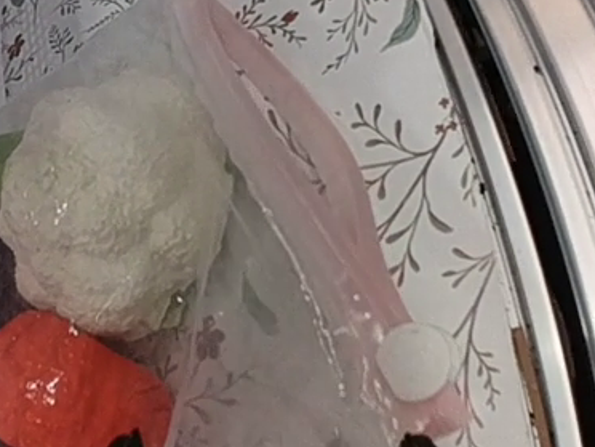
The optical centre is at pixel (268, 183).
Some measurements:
Tell me the x, y and z of the cauliflower as seen from the camera, in cm, with x right, y down, z forward.
(-5.3, 0.4, 18.5)
